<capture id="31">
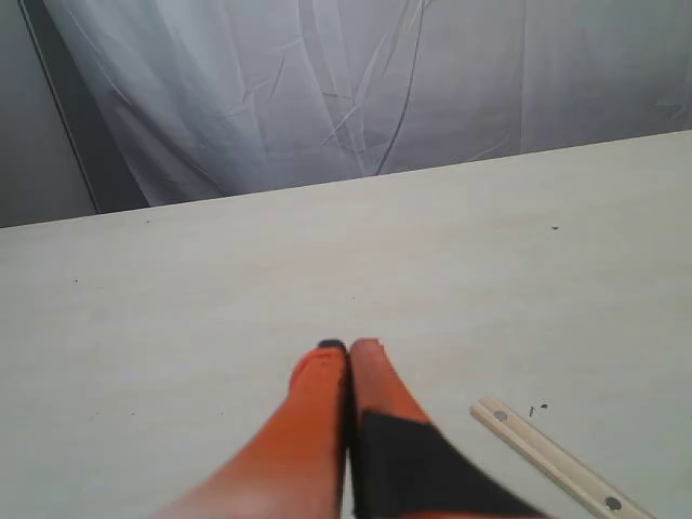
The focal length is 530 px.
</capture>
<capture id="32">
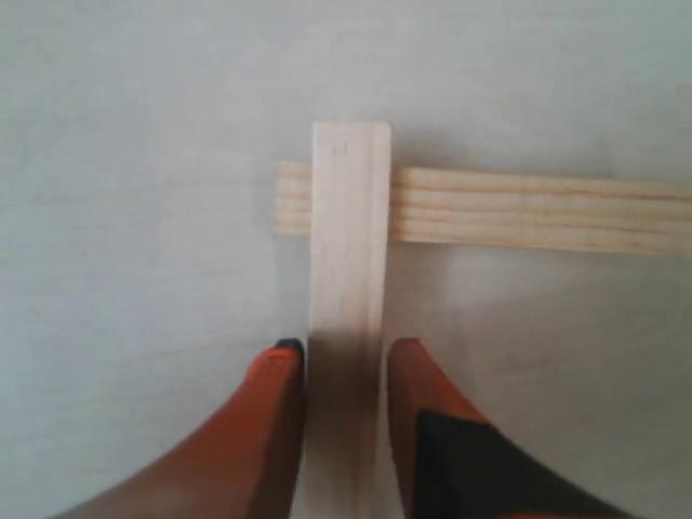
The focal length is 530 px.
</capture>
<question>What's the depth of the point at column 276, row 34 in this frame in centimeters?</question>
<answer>14.3</answer>
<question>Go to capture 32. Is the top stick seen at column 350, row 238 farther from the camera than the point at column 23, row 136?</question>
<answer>no</answer>
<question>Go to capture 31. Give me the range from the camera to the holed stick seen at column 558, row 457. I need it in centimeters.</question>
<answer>30.5</answer>
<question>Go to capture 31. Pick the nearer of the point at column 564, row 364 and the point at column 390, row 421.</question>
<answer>point at column 390, row 421</answer>
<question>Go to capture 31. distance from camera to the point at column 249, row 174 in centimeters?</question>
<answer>84.5</answer>
